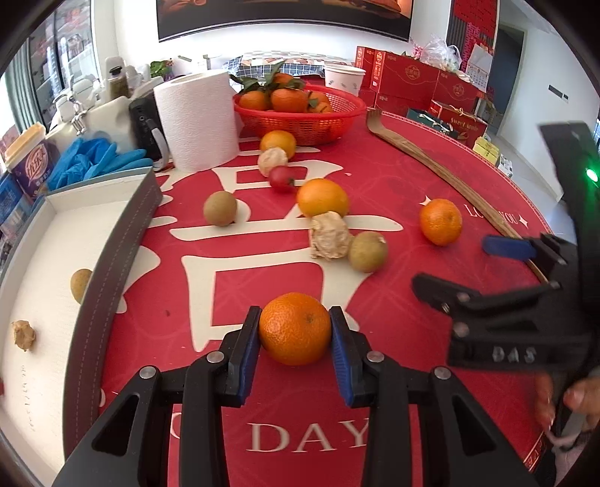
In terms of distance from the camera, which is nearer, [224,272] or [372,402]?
[372,402]

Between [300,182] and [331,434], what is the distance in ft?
0.645

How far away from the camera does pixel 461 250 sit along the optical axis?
16.4cm

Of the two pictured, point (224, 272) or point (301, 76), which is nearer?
point (224, 272)

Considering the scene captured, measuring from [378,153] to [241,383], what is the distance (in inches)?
10.89

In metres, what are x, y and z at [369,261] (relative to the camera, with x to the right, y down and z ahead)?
(0.045, 0.003, 0.133)

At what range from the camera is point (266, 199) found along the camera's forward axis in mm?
189

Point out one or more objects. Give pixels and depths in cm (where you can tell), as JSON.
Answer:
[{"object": "small red fruit", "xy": [282, 179], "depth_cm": 18.1}, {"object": "paper towel roll", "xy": [197, 120], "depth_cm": 17.4}, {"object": "grey-walled white tray", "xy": [113, 262], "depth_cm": 12.0}, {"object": "kiwi", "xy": [81, 285]}]

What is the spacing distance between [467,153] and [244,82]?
395mm

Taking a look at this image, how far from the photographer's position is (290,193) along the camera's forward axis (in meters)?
0.195

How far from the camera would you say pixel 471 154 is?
0.303m

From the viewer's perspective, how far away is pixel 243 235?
16.6cm

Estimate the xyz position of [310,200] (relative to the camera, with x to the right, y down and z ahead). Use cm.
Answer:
(1.1, -3.8, 15.4)

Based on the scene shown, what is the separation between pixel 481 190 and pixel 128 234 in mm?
396

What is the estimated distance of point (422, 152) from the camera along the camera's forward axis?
0.818 ft

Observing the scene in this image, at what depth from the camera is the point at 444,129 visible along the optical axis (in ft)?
3.110

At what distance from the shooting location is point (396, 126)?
1.052 ft

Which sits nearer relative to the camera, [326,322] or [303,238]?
[326,322]
